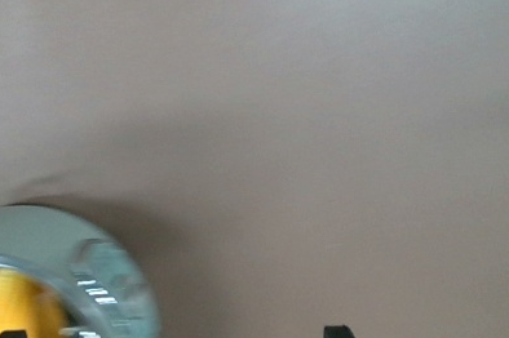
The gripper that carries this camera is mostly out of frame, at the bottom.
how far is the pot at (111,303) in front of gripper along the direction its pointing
approx. 26.2 centimeters
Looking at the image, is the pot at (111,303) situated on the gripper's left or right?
left
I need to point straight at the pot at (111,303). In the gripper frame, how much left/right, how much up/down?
7.5 centimeters to the left; 10.4 centimeters down
